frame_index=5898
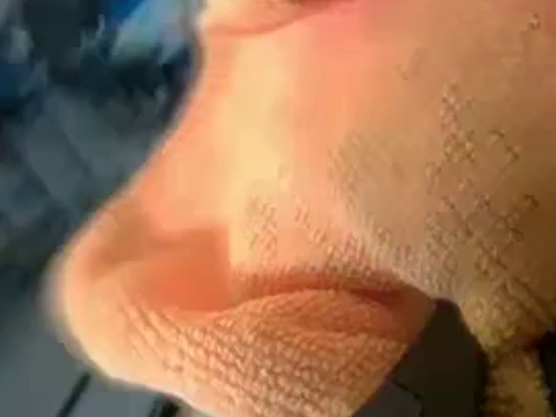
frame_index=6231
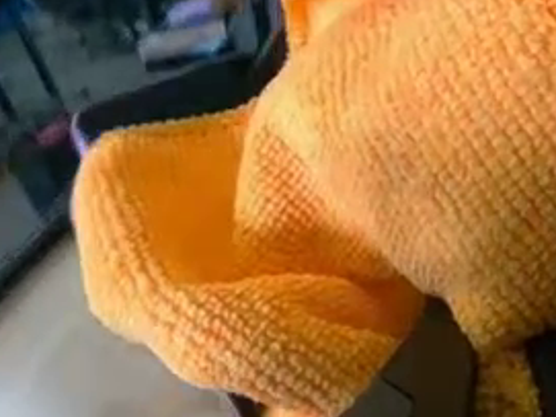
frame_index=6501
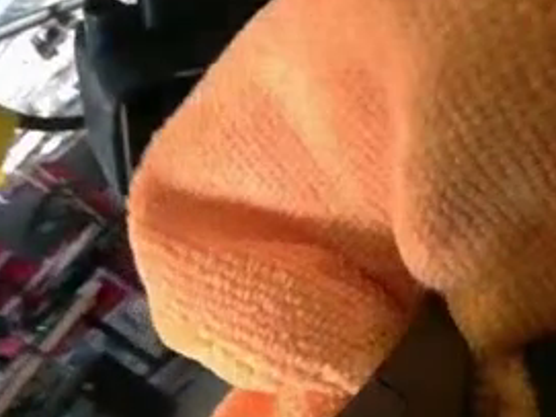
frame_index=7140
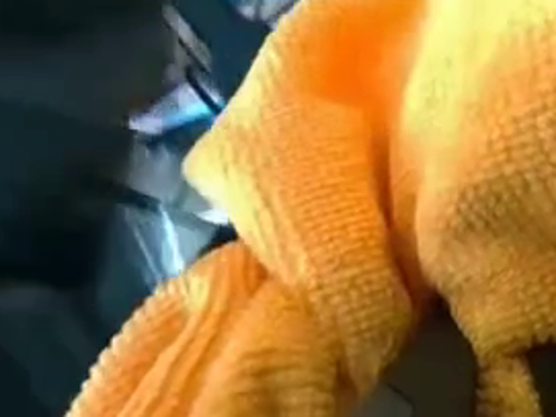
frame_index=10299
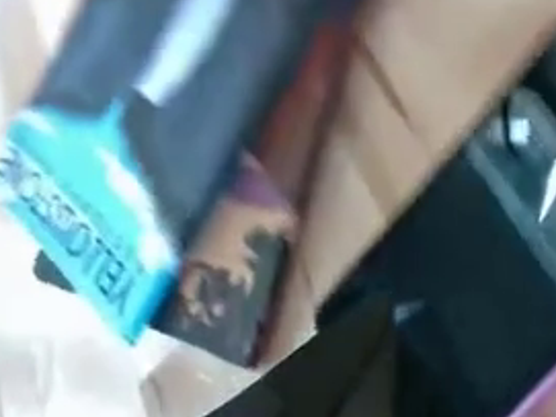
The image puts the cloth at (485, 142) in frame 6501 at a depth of 7.8 cm.
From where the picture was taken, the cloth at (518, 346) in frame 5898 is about 8.1 cm away.
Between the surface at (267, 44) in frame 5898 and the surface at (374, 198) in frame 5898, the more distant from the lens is the surface at (267, 44) in frame 5898.
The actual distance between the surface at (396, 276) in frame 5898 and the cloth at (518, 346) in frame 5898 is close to 2.1 cm.
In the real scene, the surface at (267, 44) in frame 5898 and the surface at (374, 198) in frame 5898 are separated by 3.9 cm, point to point.
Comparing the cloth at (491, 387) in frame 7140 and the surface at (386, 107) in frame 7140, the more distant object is the surface at (386, 107) in frame 7140.
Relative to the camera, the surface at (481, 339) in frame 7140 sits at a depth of 8.0 cm.
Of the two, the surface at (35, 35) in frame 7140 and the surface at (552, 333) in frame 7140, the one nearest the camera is the surface at (552, 333) in frame 7140.
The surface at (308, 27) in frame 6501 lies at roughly 9.9 cm from the camera.
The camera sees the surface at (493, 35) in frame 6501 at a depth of 7.8 cm.
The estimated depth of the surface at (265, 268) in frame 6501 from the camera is 10.4 cm.
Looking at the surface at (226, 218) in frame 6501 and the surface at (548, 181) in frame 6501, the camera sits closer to the surface at (548, 181) in frame 6501.
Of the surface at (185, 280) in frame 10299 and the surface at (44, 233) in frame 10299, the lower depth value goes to the surface at (185, 280) in frame 10299.
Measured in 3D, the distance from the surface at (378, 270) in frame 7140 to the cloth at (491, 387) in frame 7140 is 2.3 cm.
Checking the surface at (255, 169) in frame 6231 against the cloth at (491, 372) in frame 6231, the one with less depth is the cloth at (491, 372) in frame 6231.
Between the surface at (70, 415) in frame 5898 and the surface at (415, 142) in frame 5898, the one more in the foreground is the surface at (415, 142) in frame 5898.
